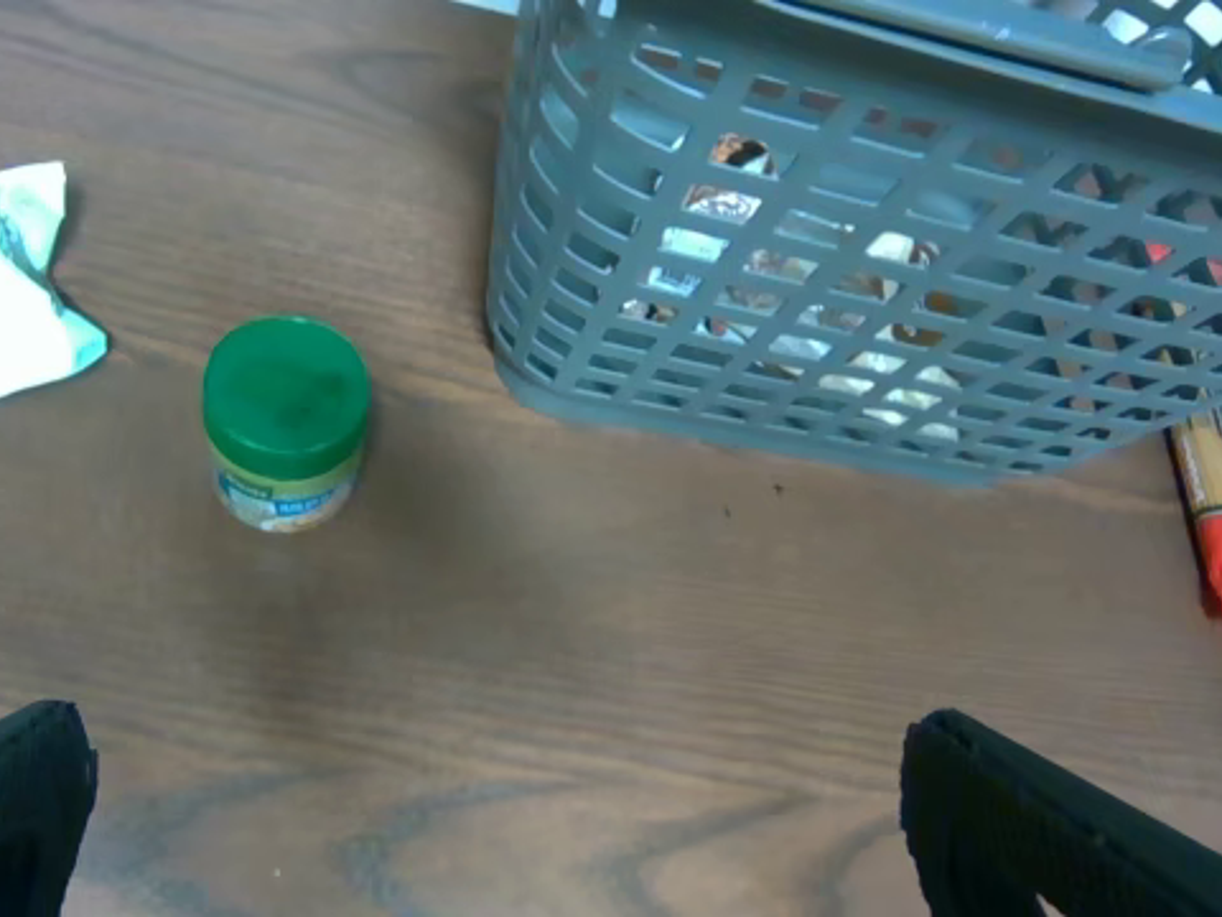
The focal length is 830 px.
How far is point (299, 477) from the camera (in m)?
0.332
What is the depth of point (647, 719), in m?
0.387
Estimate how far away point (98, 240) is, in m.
0.436
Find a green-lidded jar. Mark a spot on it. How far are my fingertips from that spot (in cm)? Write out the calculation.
Where the fingertips would meet: pixel (490, 752), depth ≈ 9.5 cm
Green-lidded jar: pixel (286, 378), depth ≈ 33.1 cm
Ahead = object depth - fingertip depth = 33.1 - 9.5 = 23.6 cm
Right of the fingertips ≈ -8.4 cm
Down from the fingertips ≈ -6.6 cm
Straight-line distance = sqrt(ahead^2 + right^2 + down^2) = sqrt(23.6^2 + (-8.4)^2 + (-6.6)^2) = 25.9 cm
